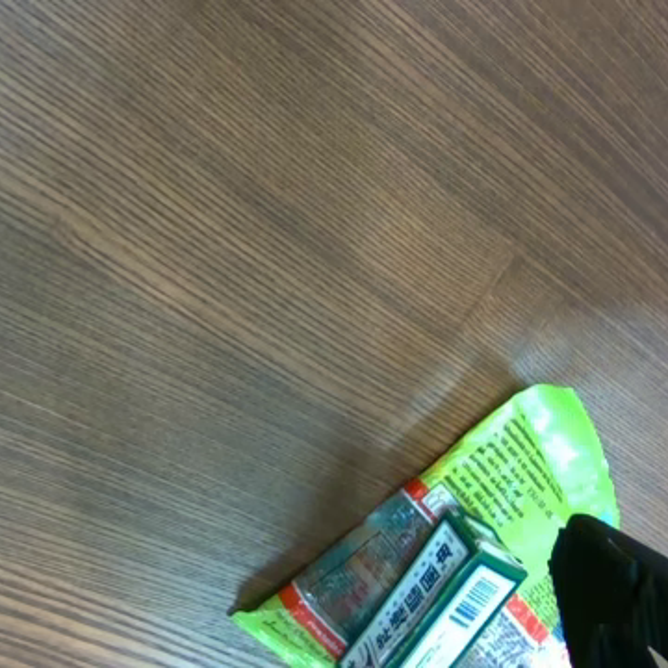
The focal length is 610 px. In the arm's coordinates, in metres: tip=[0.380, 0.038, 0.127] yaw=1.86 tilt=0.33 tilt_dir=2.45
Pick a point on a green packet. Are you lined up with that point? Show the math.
Green packet: pixel (526, 472)
Where the gripper would land: (152, 325)
Offset right in the image ≈ 0.162 m
Offset up in the image ≈ -0.072 m
Image right, in the arm's axes = (cos(yaw), sin(yaw)) = (cos(1.86), sin(1.86)) = (-0.285, 0.958)
Image up, in the arm's axes = (-sin(yaw), cos(yaw)) = (-0.958, -0.285)
Move = offset right × image right + offset up × image up = 0.162 × (-0.285, 0.958) + (-0.072) × (-0.958, -0.285) = (0.023, 0.176) m
Target = tip + move = (0.380, 0.038) + (0.023, 0.176) = (0.403, 0.214) m
Length of the move = √(0.023² + 0.176²) = 0.177 m
Lined up (within 0.02 m)? 0.177 ≥ 0.02, so no
